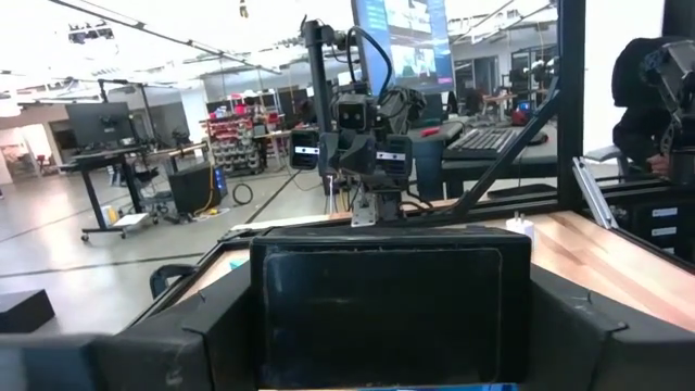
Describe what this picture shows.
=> A wrist or gripper camera looks past dark gripper parts toward a wooden-topped workbench with robotic equipment, in a large workshop with screens, desks and shelves of bins.
How far are the spot at 380,304 and the spot at pixel 78,289 from each other?
=> 3359 millimetres
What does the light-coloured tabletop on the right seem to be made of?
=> Light wood
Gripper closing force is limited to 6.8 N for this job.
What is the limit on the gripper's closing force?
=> 6.8 N
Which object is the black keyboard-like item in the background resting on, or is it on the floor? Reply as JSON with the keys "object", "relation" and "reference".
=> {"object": "keyboard", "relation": "on", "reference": "desk"}
Can you estimate how far the spot at pixel 346,237 is from the spot at pixel 201,199?
=> 4187 millimetres
Depth comparison between the spot at 380,304 and the spot at pixel 380,179: which is farther?
=> The spot at pixel 380,179
